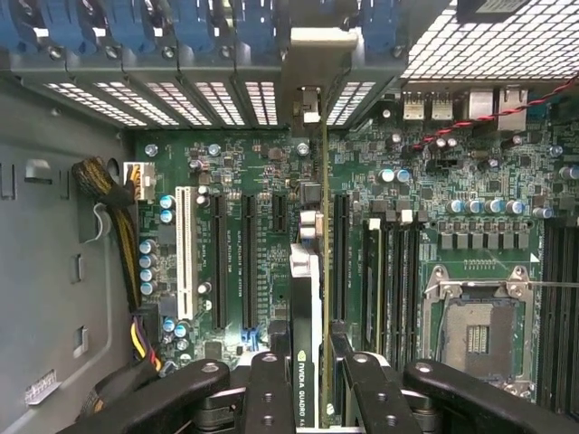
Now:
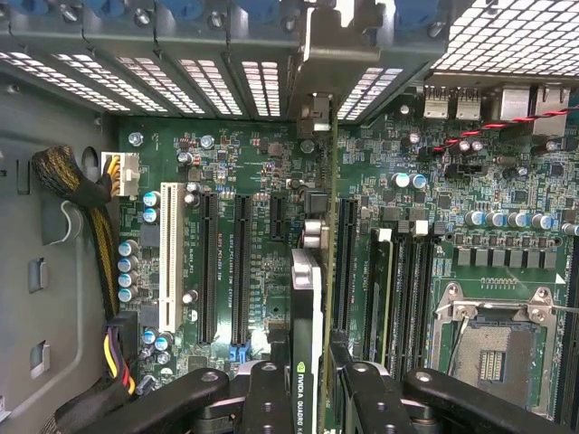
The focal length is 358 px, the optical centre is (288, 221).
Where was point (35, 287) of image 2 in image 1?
[75, 279]
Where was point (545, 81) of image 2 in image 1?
[504, 84]
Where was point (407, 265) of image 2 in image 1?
[397, 251]
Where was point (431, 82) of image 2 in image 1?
[407, 89]
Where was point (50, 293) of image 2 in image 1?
[86, 285]
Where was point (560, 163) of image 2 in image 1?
[527, 154]
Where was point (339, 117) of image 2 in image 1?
[329, 122]
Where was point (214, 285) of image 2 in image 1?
[225, 276]
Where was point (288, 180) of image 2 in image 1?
[287, 180]
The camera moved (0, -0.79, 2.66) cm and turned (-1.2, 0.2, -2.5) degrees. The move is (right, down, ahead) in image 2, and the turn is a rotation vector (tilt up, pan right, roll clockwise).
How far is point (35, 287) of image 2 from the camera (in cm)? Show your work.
Match in image 1: (75, 279)
Lens distortion: small
With the camera's turn undone = (75, 279) rotated by (1.2, -0.2, 2.5) degrees = (72, 262)
Parallax in x = 72 - 35 = 37 px
Pixels from centre = 72 - 288 = -216 px
Depth = (focal length × move right - pixels from centre × move ahead) / parallax = (358 × 0 - (-216) × 2.66) / 37 = (0 - (-574.56)) / 37 = 574.56 / 37 = 15.5 cm
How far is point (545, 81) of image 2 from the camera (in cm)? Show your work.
Match in image 1: (504, 84)
Lens distortion: small
With the camera's turn undone = (504, 84) rotated by (1.2, -0.2, 2.5) degrees = (510, 85)
Parallax in x = 510 - 545 = -35 px
Pixels from centre = 510 - 288 = 222 px
Depth = (focal length × move right - pixels from centre × move ahead) / parallax = (358 × 0 - 222 × 2.66) / (-35) = (0 - 590.52) / (-35) = -590.52 / (-35) = 16.9 cm
